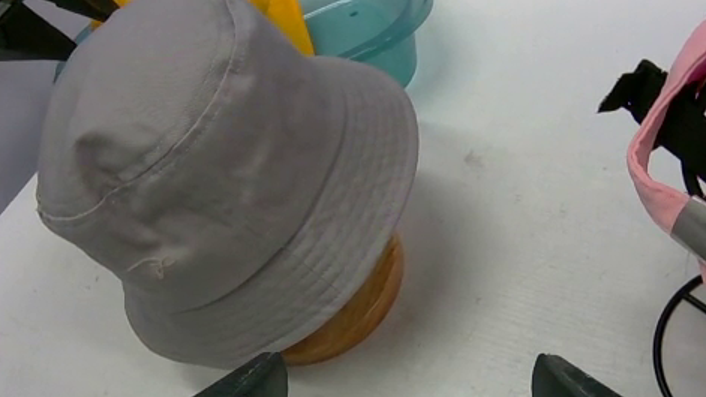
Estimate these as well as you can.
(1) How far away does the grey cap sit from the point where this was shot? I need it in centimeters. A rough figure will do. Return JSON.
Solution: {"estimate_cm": 29}
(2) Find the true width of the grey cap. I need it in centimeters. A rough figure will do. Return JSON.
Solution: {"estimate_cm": 19}
